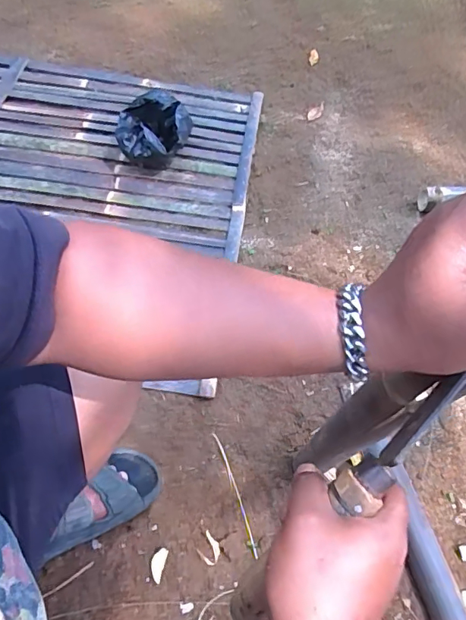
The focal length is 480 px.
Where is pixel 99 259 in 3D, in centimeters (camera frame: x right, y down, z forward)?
(-7.8, -2.9, 27.6)

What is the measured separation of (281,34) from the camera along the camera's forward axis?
1513mm

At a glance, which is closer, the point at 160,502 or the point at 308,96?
the point at 160,502

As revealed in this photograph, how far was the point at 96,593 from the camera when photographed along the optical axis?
713mm

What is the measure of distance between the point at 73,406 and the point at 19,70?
3.986ft

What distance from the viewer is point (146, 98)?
3.665 ft

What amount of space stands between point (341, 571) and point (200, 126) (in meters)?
1.164

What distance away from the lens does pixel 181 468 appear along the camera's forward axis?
2.644ft

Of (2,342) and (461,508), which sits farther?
(461,508)

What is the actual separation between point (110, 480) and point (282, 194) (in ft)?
2.476

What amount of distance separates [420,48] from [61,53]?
108.4 cm

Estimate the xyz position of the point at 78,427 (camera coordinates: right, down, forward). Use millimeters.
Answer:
(-140, 106, 430)

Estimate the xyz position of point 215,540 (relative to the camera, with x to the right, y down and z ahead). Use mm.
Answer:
(-27, 362, 747)

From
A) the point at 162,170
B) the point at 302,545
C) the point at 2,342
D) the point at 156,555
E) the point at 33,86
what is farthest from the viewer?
the point at 33,86

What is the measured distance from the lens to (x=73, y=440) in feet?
1.402

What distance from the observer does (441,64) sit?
1447 mm

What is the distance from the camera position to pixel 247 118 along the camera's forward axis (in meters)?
1.275

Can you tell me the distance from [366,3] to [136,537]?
1755 mm

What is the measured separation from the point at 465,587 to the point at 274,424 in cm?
37.7

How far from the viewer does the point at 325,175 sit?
119.4 cm

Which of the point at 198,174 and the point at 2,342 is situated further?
the point at 198,174

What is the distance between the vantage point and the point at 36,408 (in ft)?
1.341

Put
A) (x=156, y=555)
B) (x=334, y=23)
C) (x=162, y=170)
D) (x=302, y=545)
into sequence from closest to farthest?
(x=302, y=545) < (x=156, y=555) < (x=162, y=170) < (x=334, y=23)
